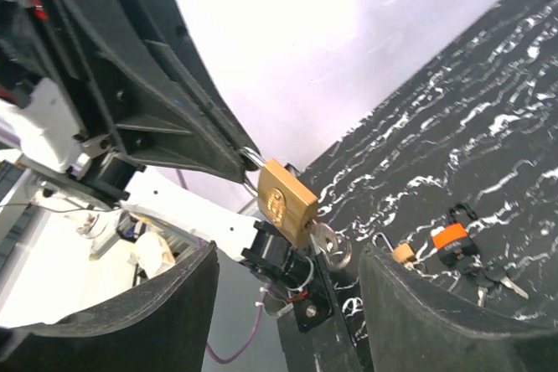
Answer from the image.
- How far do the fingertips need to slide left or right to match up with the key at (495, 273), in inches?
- 9.6in to the right
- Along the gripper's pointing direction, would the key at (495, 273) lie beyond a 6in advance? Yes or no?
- no
